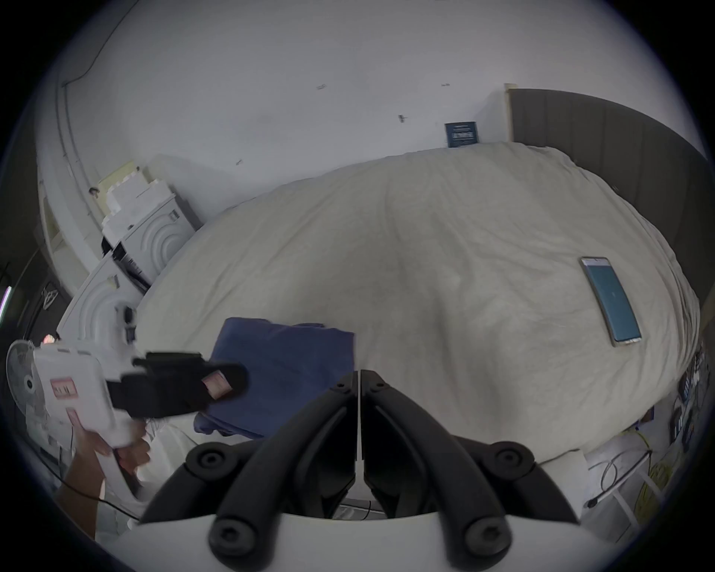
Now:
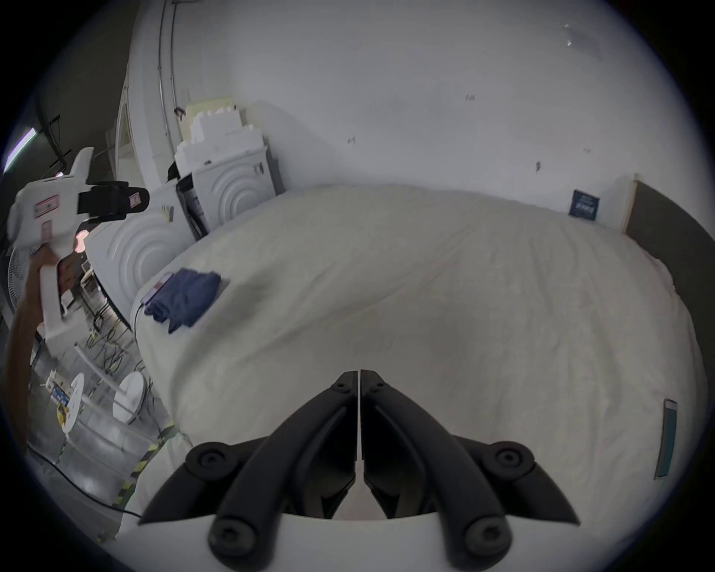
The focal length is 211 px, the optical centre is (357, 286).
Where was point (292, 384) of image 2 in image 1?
[208, 346]
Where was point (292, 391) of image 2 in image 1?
[209, 349]
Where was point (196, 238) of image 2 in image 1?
[142, 293]
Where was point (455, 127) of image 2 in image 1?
[317, 116]
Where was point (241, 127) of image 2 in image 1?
[148, 186]
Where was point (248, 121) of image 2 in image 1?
[152, 177]
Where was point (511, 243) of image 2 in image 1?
[362, 194]
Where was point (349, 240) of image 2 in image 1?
[240, 245]
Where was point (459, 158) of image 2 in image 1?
[330, 140]
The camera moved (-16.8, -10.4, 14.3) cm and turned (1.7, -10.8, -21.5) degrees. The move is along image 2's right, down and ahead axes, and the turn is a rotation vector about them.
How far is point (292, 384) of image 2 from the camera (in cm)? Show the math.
Same point in image 1: (208, 346)
Lens distortion: too large to triangulate
Depth ≈ 25.2 cm
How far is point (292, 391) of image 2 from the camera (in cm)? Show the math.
Same point in image 1: (209, 349)
Lens distortion: too large to triangulate
Depth ≈ 24.3 cm
